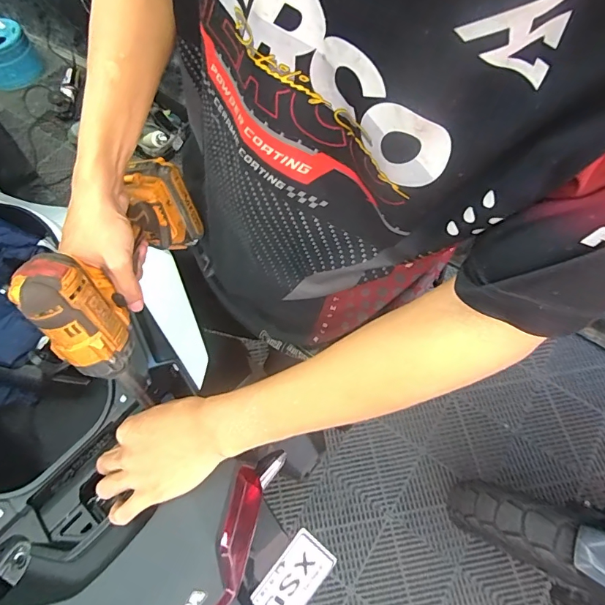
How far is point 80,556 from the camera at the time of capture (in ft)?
1.379

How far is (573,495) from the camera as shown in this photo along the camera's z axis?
1257mm

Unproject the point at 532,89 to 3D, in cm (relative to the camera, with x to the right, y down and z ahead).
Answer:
(10.2, -9.6, 19.1)

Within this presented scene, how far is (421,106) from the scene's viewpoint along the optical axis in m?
0.222

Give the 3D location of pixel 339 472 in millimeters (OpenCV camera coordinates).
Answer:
(101, 468, 1280)

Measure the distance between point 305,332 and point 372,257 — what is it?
15.1cm

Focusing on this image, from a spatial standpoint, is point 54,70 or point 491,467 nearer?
point 491,467

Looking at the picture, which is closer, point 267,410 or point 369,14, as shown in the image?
point 369,14

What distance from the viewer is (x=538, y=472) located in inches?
51.02

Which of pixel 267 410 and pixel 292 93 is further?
pixel 267 410

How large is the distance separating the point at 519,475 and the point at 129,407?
1.175 metres

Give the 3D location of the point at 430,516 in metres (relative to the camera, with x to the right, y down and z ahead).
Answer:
(0.340, 0.564, 1.245)

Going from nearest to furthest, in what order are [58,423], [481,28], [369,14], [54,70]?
1. [481,28]
2. [369,14]
3. [58,423]
4. [54,70]

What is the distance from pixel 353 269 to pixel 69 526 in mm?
391

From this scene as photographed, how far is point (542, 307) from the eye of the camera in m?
0.252

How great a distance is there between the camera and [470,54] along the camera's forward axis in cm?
18.8

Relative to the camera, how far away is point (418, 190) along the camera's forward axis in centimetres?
26.5

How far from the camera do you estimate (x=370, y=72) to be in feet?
0.743

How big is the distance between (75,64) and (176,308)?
5.299 feet

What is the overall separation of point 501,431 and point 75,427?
116.5cm

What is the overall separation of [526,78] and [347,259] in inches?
8.06

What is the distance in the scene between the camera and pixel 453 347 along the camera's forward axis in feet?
0.967

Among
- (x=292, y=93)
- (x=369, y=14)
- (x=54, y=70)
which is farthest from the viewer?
(x=54, y=70)
